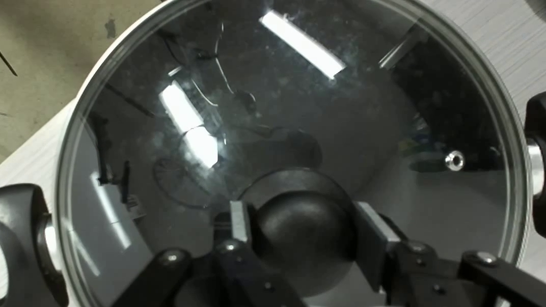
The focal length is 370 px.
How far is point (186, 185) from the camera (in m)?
0.220
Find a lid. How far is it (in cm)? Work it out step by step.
Location: (342, 90)
Opposite edges: (58, 171), (511, 107)
Size in pixels = sqrt((511 - 58)**2 + (171 - 107)**2) = 457 px
True size ~ 24.3 cm
Depth = focal length * true size / size in pixels = 370 * 24.3 / 457 = 19.7 cm
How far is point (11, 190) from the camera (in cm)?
22.7
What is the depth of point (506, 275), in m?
0.110
